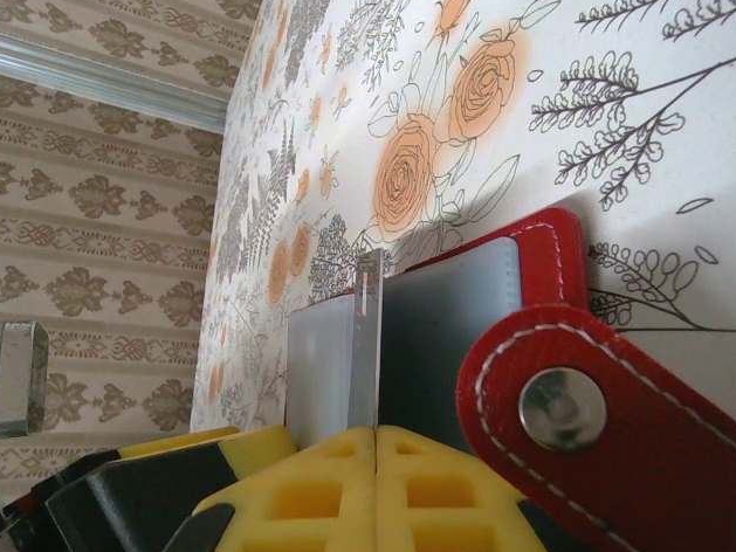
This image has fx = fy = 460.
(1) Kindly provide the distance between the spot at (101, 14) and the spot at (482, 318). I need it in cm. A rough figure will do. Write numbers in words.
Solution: seventy-one centimetres
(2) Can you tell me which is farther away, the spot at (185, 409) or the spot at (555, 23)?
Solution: the spot at (185, 409)
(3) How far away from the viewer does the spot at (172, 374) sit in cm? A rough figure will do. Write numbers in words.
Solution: sixty-three centimetres
